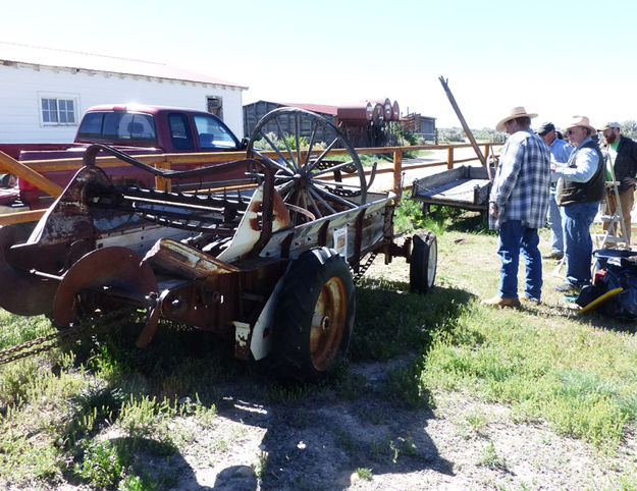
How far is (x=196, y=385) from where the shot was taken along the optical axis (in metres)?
3.43

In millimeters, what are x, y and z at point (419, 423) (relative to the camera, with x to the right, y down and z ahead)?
(577, 1018, 3178)

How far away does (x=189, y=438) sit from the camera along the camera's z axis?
2875 millimetres

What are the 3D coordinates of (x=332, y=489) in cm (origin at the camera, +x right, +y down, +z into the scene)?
(7, 112, 255)

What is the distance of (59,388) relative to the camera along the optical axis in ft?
10.5

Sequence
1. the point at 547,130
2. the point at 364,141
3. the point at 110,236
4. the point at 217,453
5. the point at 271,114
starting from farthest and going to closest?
1. the point at 364,141
2. the point at 547,130
3. the point at 271,114
4. the point at 110,236
5. the point at 217,453

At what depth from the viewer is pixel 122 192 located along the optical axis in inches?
149

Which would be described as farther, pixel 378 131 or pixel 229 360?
pixel 378 131

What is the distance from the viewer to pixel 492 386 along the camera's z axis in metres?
3.57

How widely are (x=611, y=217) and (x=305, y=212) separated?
13.6 ft

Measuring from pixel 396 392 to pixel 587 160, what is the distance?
352cm

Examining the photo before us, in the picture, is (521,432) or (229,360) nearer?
(521,432)

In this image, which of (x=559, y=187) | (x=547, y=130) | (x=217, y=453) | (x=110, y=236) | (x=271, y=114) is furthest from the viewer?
(x=547, y=130)

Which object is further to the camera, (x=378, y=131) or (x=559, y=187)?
(x=378, y=131)

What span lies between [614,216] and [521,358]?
10.3ft

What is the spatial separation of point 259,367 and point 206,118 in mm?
4940

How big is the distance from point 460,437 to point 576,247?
3.62 meters

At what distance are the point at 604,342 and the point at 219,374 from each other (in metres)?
3.05

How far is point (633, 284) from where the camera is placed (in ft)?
16.1

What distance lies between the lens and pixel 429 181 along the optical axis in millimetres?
10203

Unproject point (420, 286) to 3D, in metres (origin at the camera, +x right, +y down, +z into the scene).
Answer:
(1.02, 0.41, 5.58)

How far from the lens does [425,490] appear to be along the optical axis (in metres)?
2.57

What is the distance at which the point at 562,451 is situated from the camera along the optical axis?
2.91 meters
